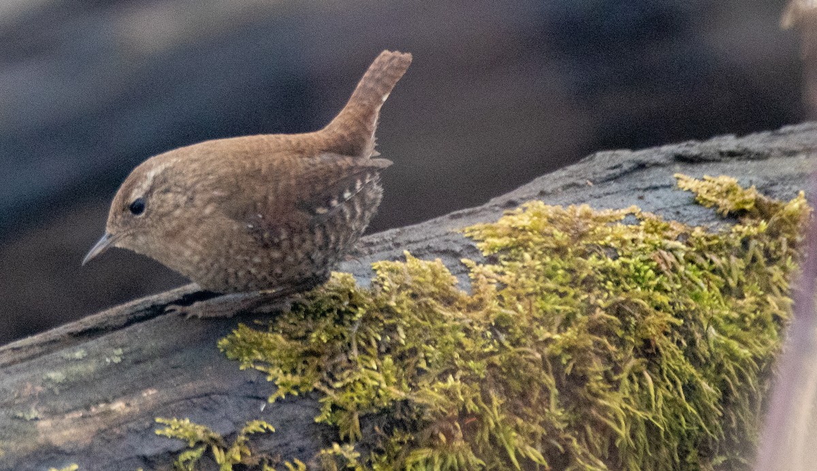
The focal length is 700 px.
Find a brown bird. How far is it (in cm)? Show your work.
Position in the image: (259, 203)
Opposite edges: (82, 263), (411, 58)
Apparent span = √((411 - 82)² + (263 - 58)²) = 388 px
Real span ≈ 9.3 cm
Distance from the camera = focal length · real span / apparent span = 700 · 9.3 / 388 = 16.8 cm
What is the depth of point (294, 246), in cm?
16.7
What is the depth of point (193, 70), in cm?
18.0
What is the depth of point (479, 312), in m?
0.169
